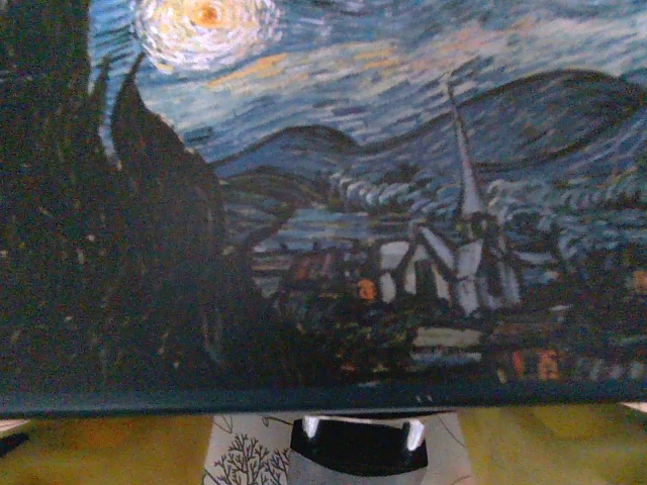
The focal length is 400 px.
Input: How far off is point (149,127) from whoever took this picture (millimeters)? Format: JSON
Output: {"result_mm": 60}
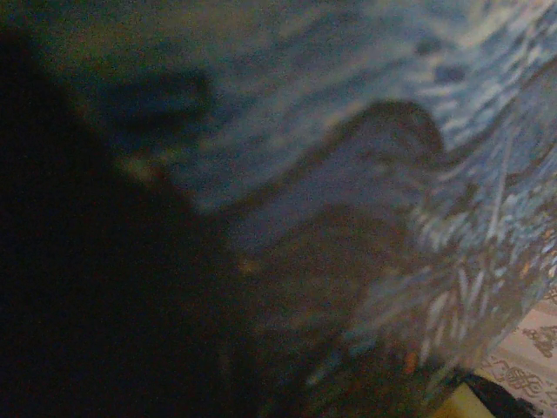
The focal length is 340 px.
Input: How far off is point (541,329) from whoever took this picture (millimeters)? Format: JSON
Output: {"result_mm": 502}
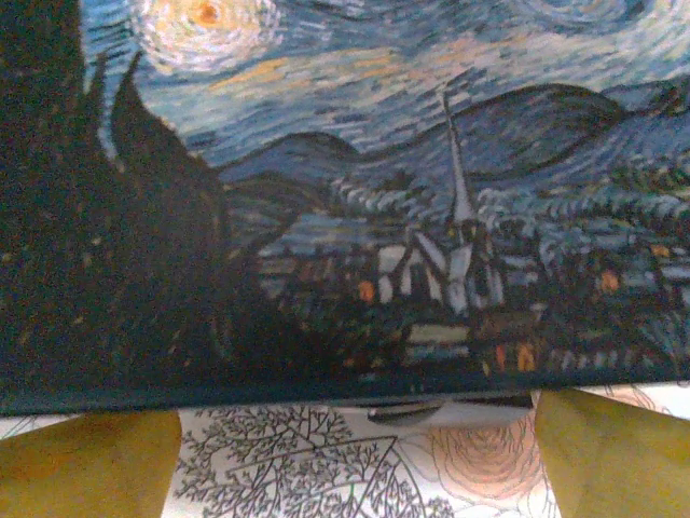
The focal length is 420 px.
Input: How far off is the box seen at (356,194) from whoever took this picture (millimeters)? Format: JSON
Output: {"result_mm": 62}
